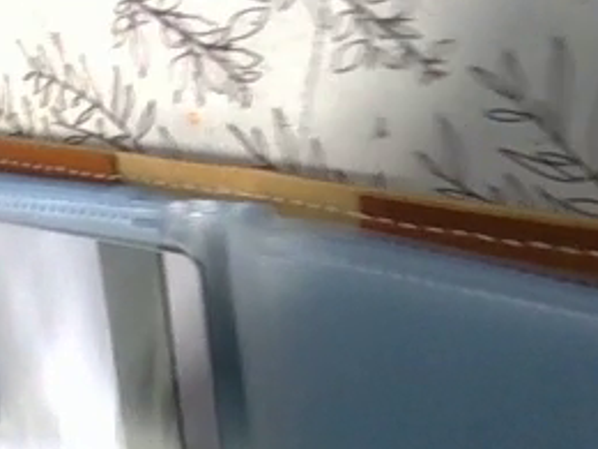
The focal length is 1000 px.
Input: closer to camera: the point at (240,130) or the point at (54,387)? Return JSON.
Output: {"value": "point at (240,130)"}
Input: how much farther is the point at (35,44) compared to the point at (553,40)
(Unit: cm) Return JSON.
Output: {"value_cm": 4.8}
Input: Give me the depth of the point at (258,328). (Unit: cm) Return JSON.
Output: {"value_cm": 13.9}
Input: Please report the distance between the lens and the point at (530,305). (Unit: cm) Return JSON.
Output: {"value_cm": 11.3}
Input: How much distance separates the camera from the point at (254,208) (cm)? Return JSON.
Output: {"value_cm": 13.7}
